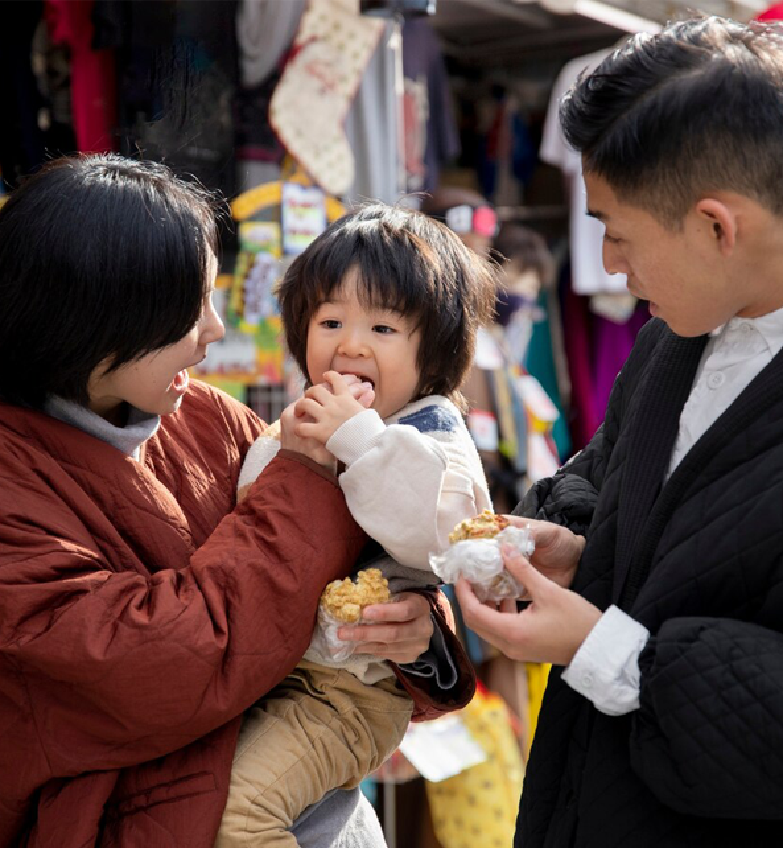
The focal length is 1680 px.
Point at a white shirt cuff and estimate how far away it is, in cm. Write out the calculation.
Position in the image: (610, 663)
Endpoints: (601, 711), (619, 609)
Size in pixels = sqrt((619 - 601)**2 + (711 - 609)**2) = 104 px
Real size ~ 7.7 cm
Depth = focal length * real size / size in pixels = 1680 * 7.7 / 104 = 124.4 cm
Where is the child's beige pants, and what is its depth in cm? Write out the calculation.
Position in the image: (308, 750)
Endpoints: (215, 843), (395, 679)
Size in pixels = sqrt((395 - 215)**2 + (843 - 679)**2) = 244 px
Real size ~ 20.7 cm
Depth = focal length * real size / size in pixels = 1680 * 20.7 / 244 = 142.5 cm
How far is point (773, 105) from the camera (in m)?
1.210
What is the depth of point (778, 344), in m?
1.268
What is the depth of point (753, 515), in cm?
121.2
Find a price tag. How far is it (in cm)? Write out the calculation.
Position in the image: (441, 748)
Endpoints: (400, 745), (485, 752)
Size in pixels = sqrt((485 - 400)**2 + (752 - 745)**2) = 85 px
Real size ~ 12.8 cm
Depth = focal length * real size / size in pixels = 1680 * 12.8 / 85 = 253.0 cm
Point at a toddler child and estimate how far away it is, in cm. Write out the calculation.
Position in the image: (391, 484)
Endpoints: (291, 843), (417, 214)
Size in pixels = sqrt((417 - 291)**2 + (843 - 214)**2) = 641 px
Real size ~ 56.5 cm
Depth = focal length * real size / size in pixels = 1680 * 56.5 / 641 = 148.1 cm
